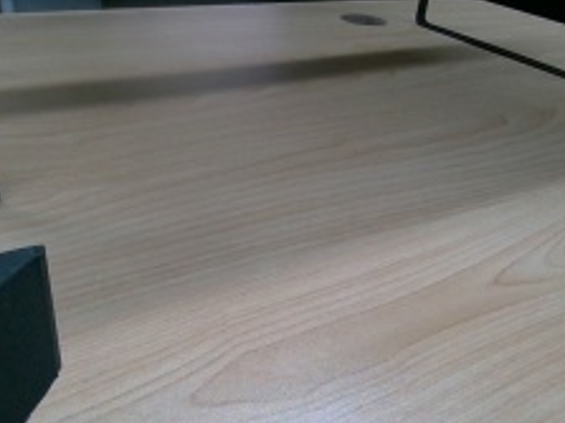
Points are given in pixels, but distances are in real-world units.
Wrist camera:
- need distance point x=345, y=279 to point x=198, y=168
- 8.8 cm
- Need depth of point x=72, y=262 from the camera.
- 16.8 cm
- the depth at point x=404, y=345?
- 15.2 cm
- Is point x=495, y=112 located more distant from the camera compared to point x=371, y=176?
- yes
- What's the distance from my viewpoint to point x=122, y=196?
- 20.5 cm
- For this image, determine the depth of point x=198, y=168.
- 23.2 cm
